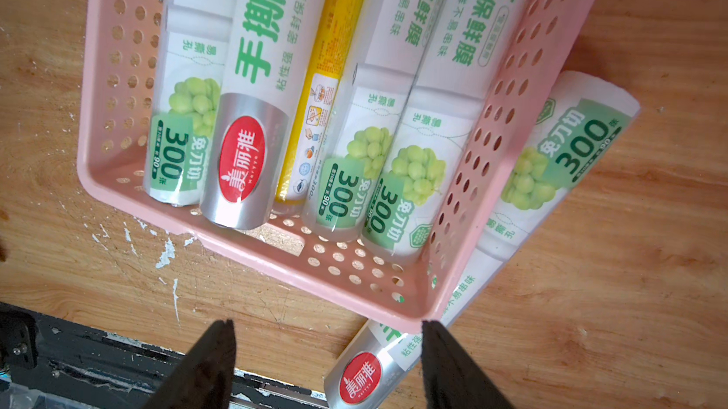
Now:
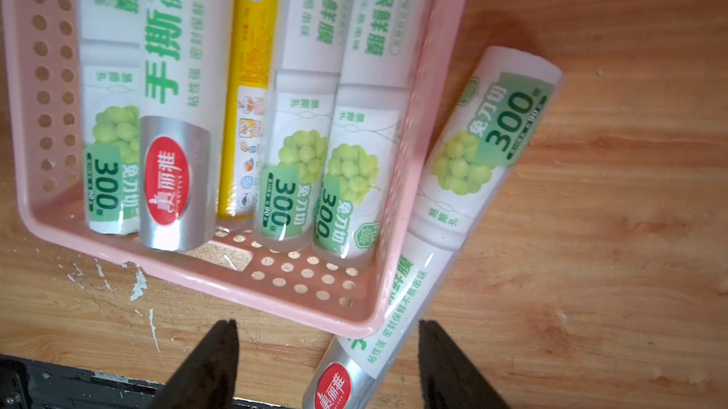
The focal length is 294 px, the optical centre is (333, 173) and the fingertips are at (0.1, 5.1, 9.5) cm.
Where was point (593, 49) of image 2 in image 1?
[659, 86]
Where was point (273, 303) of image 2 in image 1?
[331, 291]
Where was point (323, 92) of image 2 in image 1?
[399, 91]
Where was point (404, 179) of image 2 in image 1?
[484, 189]
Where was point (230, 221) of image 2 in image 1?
[281, 205]
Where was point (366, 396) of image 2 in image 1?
[393, 385]
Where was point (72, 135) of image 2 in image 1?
[133, 99]
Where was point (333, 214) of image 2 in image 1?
[392, 212]
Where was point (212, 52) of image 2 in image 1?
[305, 37]
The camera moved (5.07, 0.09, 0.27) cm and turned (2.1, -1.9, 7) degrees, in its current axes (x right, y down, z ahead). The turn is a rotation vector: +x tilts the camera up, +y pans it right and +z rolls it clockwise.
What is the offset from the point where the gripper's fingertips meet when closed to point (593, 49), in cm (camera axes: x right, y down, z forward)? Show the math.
In image 1: (659, 86)
Lens distortion: small
With the camera's turn undone = (659, 86) rotated by (-2.1, 1.9, -7) degrees = (664, 54)
Disparity in x = 664 - 593 = 71 px
Pixels from centre = 664 - 333 = 331 px
Depth = (focal length × move right - pixels from centre × move ahead) / disparity = (294 × 5.07 - 331 × 0.27) / 71 = (1490.58 - 89.37) / 71 = 1401.21 / 71 = 19.7 cm
Right of the camera ≈ 17.5 cm
Down from the camera ≈ -7.8 cm
From the fingertips = (right, down, depth) - fingertips = (17.5, -7.8, 19.7) - (0.1, 5.1, 9.5) = (17.4, -12.9, 10.2) cm
Between the fingers? no
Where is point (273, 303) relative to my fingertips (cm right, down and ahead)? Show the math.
In image 1: (331, 291)
Lens distortion: small
With the camera's turn undone = (331, 291) rotated by (-2.1, 1.9, -7) degrees = (356, 303)
Disparity in x = 356 - 273 = 83 px
Pixels from centre = 356 - 333 = 23 px
Depth = (focal length × move right - pixels from centre × move ahead) / disparity = (294 × 5.07 - 23 × 0.27) / 83 = (1490.58 - 6.21) / 83 = 1484.37 / 83 = 17.9 cm
Right of the camera ≈ -3.7 cm
Down from the camera ≈ 7.3 cm
From the fingertips = (right, down, depth) - fingertips = (-3.7, 7.3, 17.9) - (0.1, 5.1, 9.5) = (-3.8, 2.2, 8.4) cm
Between the fingers? no
